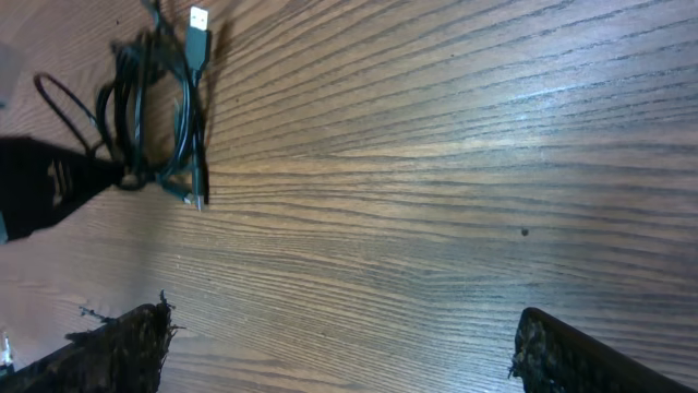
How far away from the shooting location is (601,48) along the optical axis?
147mm

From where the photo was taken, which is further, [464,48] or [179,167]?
[179,167]

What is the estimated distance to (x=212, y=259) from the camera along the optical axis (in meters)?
0.315

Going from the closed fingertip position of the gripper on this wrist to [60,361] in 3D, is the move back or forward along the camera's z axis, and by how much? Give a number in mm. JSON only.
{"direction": "back", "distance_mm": 33}

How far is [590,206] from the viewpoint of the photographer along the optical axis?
158 millimetres

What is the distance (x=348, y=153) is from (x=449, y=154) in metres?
0.063

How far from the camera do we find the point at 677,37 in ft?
0.441

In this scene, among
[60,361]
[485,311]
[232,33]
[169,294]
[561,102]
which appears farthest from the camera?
[169,294]

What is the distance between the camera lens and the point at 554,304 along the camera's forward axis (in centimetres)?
17.2

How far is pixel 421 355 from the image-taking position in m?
0.216

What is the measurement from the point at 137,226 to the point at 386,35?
329 millimetres

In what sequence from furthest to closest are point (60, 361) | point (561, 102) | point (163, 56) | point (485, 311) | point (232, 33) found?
point (163, 56)
point (232, 33)
point (485, 311)
point (561, 102)
point (60, 361)

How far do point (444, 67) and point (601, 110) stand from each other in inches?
2.88

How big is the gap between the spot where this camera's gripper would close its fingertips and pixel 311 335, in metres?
0.185

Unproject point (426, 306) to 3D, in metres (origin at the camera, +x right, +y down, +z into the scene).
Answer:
(0.048, 0.066, 0.209)

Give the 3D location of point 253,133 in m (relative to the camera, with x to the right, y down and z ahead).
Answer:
(-0.069, -0.045, 0.263)

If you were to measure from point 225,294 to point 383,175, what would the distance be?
192 millimetres

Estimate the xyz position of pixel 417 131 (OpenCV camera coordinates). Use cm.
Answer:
(3.9, -3.5, 19.5)

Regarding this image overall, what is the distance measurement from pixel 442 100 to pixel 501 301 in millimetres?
110

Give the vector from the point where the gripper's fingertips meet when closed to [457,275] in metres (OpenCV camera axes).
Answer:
(0.062, 0.010, 0.101)

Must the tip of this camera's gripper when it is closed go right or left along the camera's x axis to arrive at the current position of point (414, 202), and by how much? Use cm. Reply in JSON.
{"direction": "right", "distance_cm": 4.0}

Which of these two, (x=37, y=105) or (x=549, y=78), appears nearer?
(x=549, y=78)

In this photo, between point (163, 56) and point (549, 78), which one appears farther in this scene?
point (163, 56)

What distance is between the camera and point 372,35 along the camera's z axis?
0.658ft

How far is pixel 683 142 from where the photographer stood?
0.138 metres

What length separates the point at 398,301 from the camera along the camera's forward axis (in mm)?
219

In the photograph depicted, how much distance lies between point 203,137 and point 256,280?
127mm
